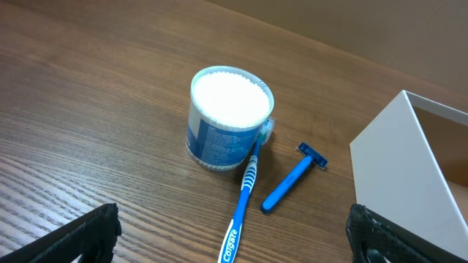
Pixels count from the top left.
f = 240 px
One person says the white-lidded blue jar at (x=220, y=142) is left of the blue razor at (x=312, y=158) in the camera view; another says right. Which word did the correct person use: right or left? left
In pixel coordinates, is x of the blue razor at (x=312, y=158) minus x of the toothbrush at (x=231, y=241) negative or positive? positive
